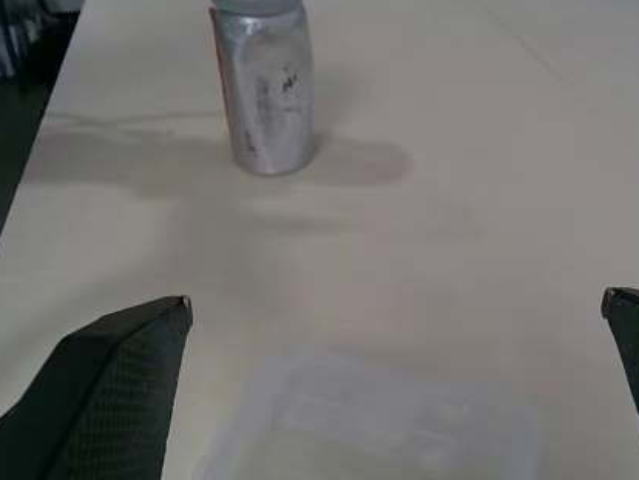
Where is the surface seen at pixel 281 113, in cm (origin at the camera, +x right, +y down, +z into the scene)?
(-2.3, -8.0, 39.2)

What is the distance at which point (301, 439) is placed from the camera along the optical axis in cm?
25.6

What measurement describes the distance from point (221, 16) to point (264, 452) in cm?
24.3

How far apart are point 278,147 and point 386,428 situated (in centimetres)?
21.2

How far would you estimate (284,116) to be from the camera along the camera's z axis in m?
0.393

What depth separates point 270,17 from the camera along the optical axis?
1.164ft

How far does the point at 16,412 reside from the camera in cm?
6.5

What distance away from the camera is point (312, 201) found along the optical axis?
0.393 m

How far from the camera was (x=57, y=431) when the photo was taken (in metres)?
0.062

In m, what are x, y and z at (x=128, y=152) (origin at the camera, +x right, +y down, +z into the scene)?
(-0.135, -0.062, 0.446)

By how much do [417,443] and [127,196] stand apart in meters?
0.253

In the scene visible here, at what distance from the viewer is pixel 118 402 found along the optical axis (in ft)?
0.239

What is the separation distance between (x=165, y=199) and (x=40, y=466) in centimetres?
35.4

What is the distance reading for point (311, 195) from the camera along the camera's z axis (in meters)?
0.398

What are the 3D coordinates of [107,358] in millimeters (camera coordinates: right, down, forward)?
(-25, 14, 73)

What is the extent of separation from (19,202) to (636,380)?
39.5cm

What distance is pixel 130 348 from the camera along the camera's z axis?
0.079 m
